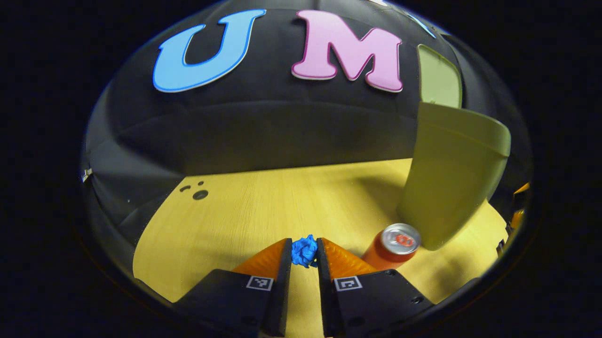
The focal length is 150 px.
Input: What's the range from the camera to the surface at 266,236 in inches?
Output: 10.5 in
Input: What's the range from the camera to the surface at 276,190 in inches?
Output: 16.1 in
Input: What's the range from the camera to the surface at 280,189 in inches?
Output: 16.3 in
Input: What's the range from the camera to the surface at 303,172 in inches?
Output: 19.7 in
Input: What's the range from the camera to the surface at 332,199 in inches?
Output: 14.7 in
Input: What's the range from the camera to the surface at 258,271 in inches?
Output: 3.0 in
